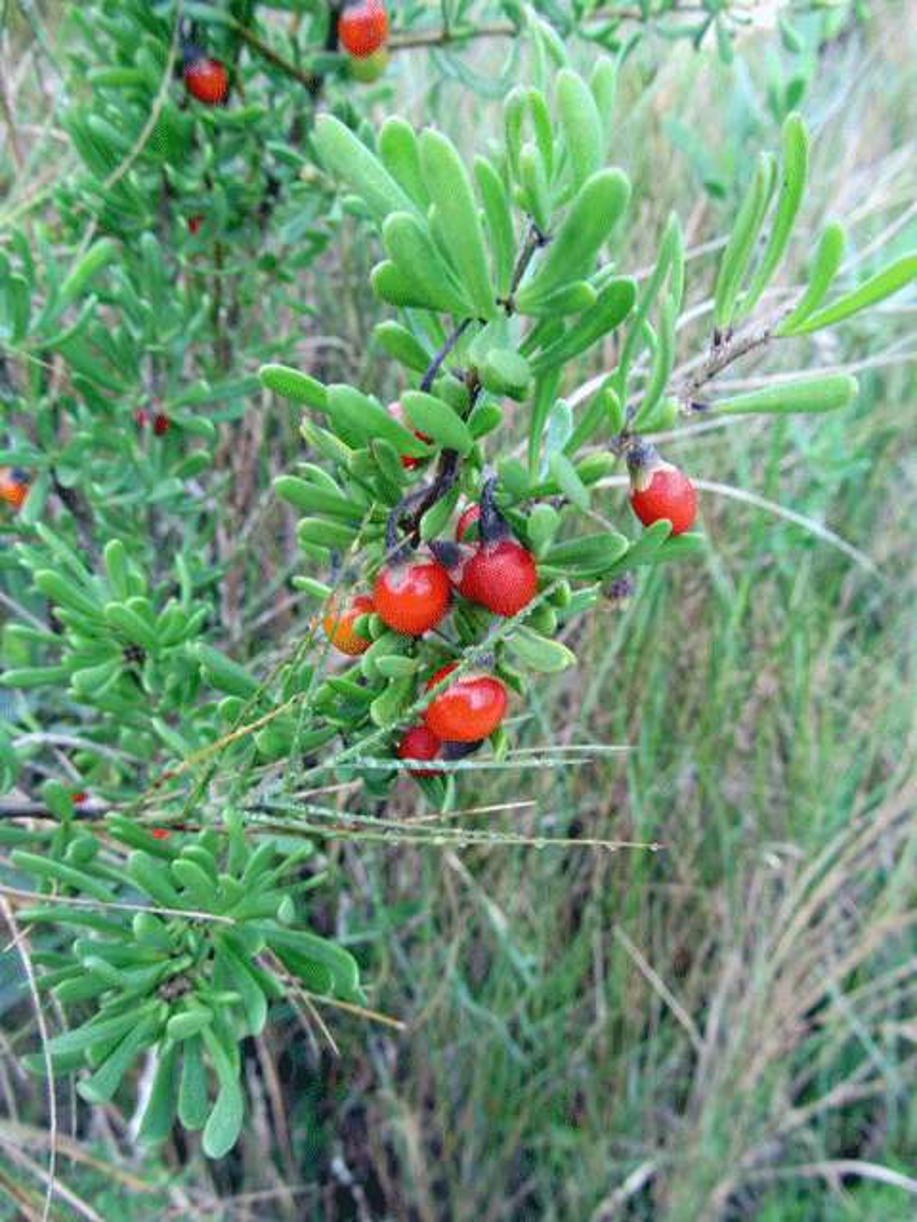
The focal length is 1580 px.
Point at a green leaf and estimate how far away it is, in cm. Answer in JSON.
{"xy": [782, 210], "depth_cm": 18.1}
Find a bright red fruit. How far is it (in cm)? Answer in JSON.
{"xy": [465, 707], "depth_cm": 18.7}
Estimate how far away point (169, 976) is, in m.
0.220
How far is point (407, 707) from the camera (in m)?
0.203
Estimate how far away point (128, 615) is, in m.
0.236
